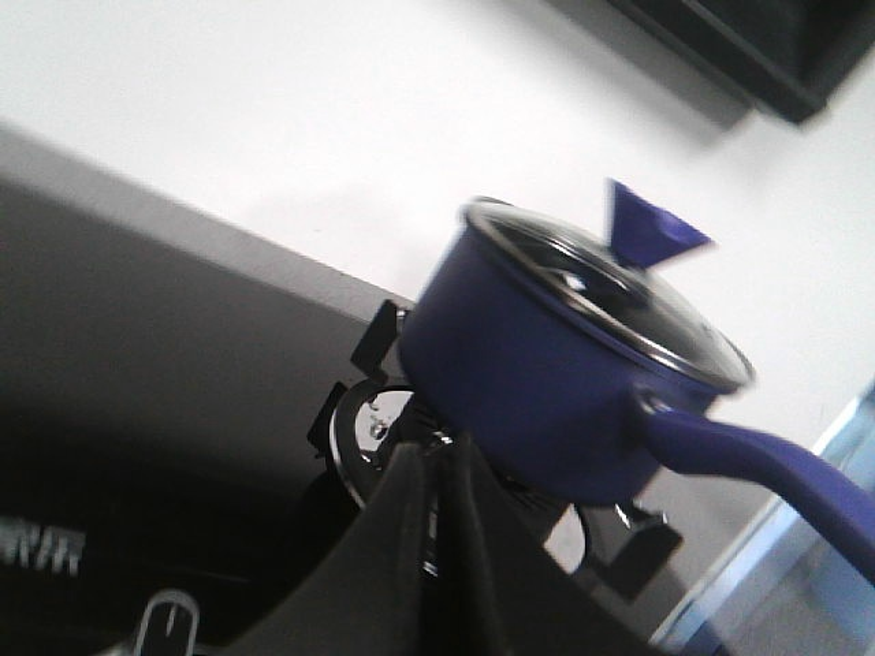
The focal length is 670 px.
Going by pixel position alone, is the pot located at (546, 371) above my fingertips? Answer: yes
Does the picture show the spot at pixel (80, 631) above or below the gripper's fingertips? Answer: below
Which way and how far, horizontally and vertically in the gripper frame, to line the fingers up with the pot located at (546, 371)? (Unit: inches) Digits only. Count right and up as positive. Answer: (1.9, -2.3)
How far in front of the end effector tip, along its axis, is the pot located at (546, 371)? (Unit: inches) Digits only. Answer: 6.5
